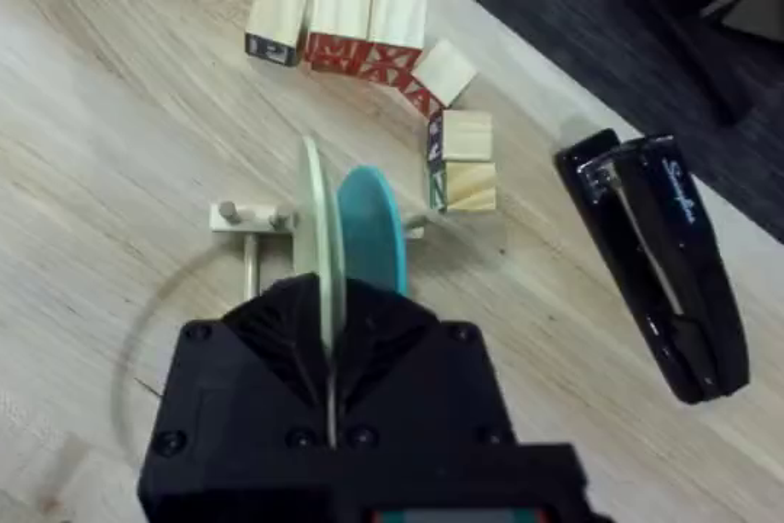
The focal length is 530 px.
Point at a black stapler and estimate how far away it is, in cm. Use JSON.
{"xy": [661, 262], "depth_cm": 31.3}
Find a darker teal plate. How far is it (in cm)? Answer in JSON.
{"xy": [372, 238], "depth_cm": 23.9}
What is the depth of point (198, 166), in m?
0.32
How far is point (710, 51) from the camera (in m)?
1.26
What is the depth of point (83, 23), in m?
0.31
